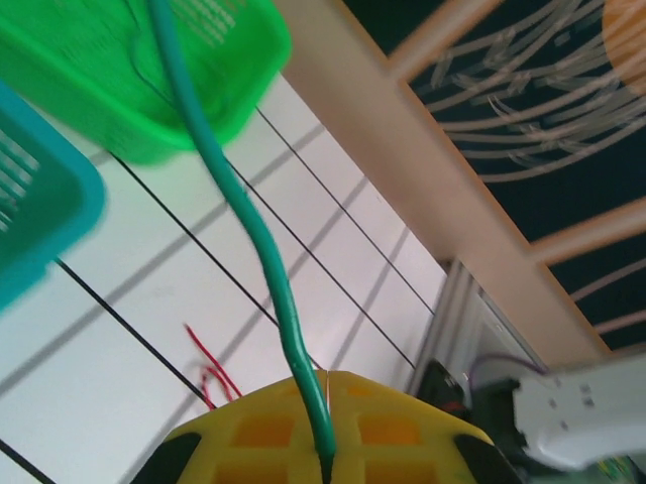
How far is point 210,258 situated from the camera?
379mm

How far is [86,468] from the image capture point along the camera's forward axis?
0.260 m

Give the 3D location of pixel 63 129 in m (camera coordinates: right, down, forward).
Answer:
(-0.219, -0.098, 0.336)

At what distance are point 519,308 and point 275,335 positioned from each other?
1.577 feet

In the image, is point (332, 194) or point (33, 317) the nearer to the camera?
point (33, 317)

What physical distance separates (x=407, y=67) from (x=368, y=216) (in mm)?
211

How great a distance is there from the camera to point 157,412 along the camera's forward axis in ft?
0.980

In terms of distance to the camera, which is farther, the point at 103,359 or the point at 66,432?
the point at 103,359

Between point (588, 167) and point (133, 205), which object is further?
point (588, 167)

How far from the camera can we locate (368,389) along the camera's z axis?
0.080m

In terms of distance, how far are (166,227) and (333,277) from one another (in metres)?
0.199

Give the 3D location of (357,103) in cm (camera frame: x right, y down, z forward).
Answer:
(5.6, -21.4, 60.3)

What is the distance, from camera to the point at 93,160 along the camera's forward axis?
34.3 cm

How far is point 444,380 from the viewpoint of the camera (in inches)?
20.07

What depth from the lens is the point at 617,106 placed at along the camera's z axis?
466 mm

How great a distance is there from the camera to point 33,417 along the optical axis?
9.96 inches

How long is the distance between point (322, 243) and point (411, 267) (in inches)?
6.54
